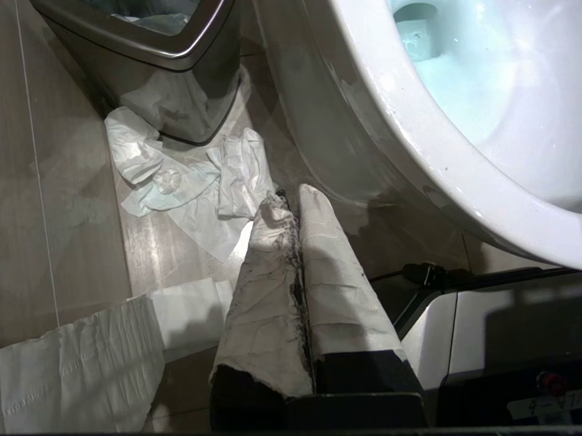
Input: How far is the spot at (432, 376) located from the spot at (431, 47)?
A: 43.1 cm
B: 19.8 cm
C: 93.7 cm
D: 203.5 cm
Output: A
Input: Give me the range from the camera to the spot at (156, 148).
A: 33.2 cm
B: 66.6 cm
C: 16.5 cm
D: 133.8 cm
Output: B
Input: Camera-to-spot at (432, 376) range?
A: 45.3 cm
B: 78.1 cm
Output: A
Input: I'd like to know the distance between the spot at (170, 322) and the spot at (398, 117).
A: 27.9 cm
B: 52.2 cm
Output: B
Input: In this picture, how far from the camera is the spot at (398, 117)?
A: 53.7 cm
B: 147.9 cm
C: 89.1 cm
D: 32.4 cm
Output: D
